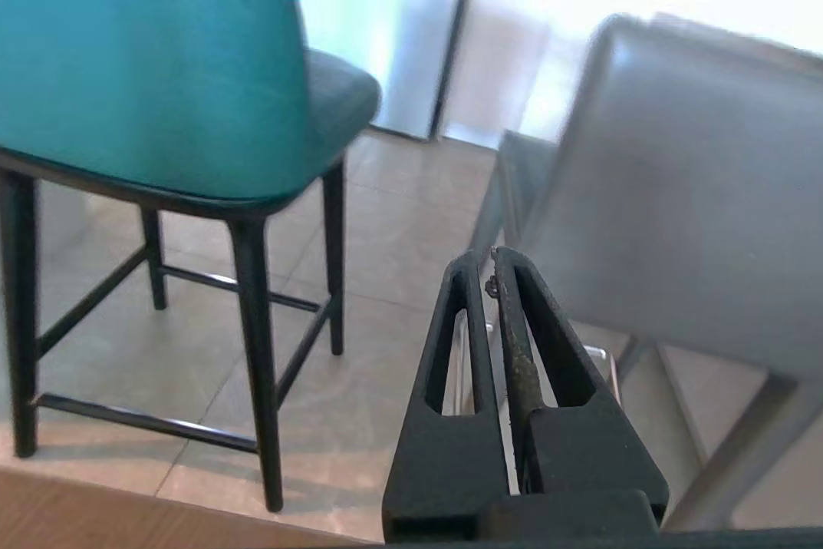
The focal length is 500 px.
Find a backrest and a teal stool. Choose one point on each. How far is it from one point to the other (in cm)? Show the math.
Backrest: pixel (731, 236), depth ≈ 42.8 cm
Teal stool: pixel (162, 104), depth ≈ 41.5 cm
Difference in the image plane ≈ 50.0 cm
Depth difference = 42.8 − 41.5 = 1.3 cm
Distance = √(difference in the image plane² + depth difference²) = √(50.0² + 1.3²) = 50.0 cm
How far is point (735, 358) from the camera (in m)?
0.50
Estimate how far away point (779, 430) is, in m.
0.56
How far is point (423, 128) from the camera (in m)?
2.15
